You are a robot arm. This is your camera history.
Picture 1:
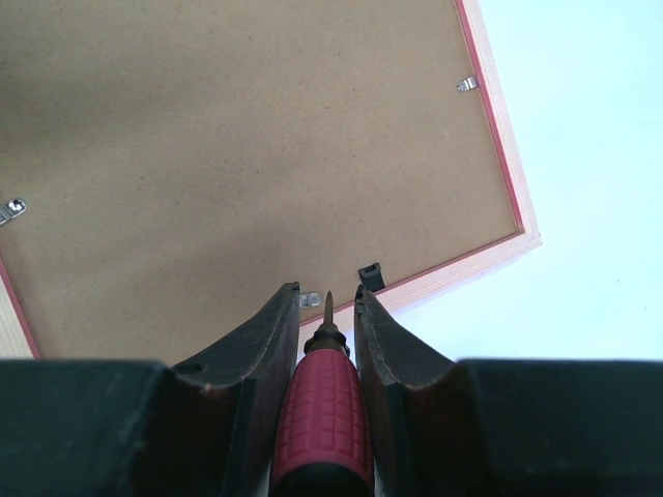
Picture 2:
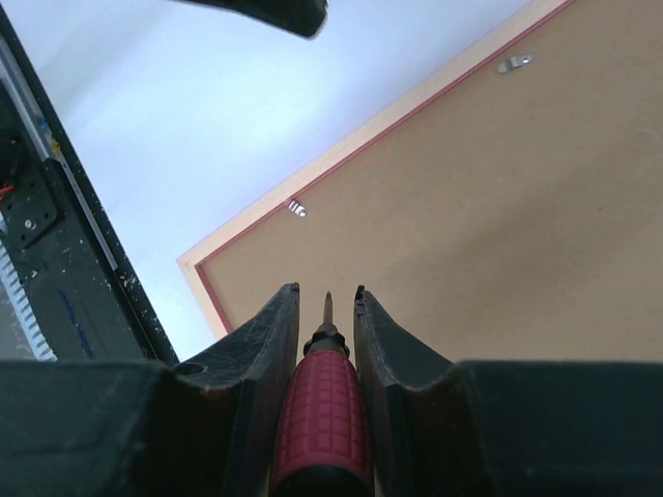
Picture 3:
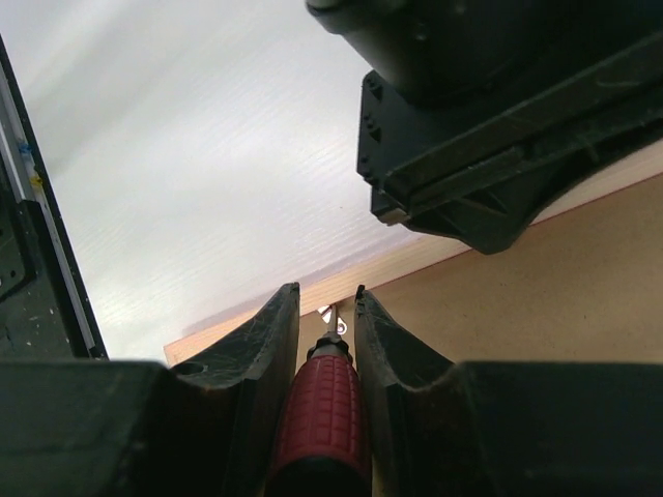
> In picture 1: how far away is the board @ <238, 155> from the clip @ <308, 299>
About 0.093m.
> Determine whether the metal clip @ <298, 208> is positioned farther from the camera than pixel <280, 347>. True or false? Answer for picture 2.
True.
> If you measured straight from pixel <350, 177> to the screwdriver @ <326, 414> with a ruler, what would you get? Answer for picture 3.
About 0.172m.
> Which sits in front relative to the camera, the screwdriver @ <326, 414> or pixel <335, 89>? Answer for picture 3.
The screwdriver @ <326, 414>.
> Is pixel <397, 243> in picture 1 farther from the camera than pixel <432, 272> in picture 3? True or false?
True.
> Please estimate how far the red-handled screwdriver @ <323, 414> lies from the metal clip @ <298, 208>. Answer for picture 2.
About 0.250m.
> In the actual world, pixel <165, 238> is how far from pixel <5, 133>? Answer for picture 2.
About 0.219m.
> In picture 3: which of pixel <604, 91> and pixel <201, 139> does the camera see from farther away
Pixel <201, 139>.
